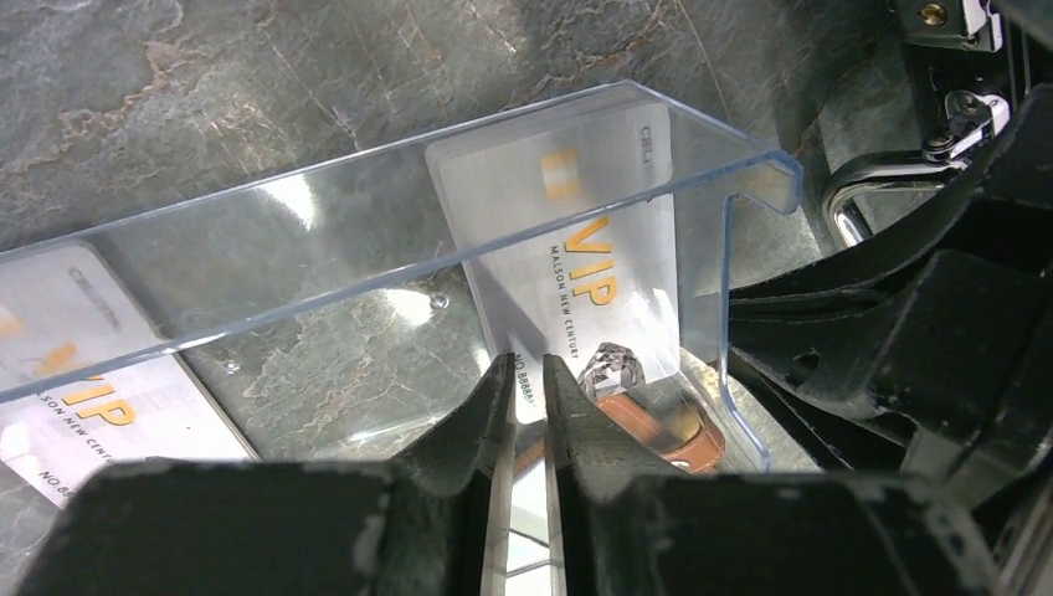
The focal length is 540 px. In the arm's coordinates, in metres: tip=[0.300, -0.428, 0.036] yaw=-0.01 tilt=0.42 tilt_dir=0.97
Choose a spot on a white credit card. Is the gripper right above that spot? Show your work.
White credit card: pixel (137, 412)
Going straight down, the gripper lands at: (510, 323)
Error right in the picture ~ -0.107 m
Error up in the picture ~ -0.009 m
Picture right, in the arm's axes = (cos(yaw), sin(yaw)) = (cos(-0.01), sin(-0.01)) = (1.000, -0.010)
Picture up, in the arm's axes = (-sin(yaw), cos(yaw)) = (0.010, 1.000)
Move = error right * picture right + error up * picture up = -0.107 * (1.000, -0.010) + (-0.009) * (0.010, 1.000) = (-0.107, -0.008) m
Goal = tip + move = (0.300, -0.428) + (-0.107, -0.008) = (0.193, -0.436) m
Length of the move = sqrt((-0.107)**2 + (-0.008)**2) = 0.107 m
Lined up (within 0.02 m)? 0.107 >= 0.02, so no
